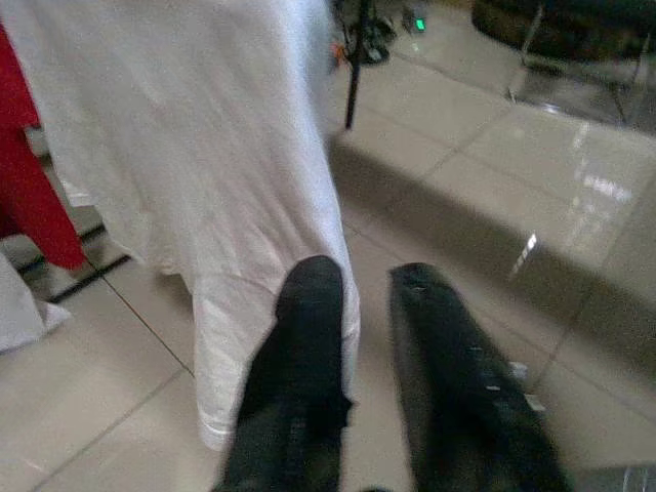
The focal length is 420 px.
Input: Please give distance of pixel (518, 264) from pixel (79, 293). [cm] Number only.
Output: 105.7
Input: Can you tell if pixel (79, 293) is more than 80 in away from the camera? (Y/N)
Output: N
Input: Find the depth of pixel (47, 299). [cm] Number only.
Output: 92.5
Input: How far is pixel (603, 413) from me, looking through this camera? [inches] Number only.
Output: 32.7
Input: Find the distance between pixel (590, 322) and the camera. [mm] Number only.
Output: 951
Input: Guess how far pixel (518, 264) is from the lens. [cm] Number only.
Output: 105.6
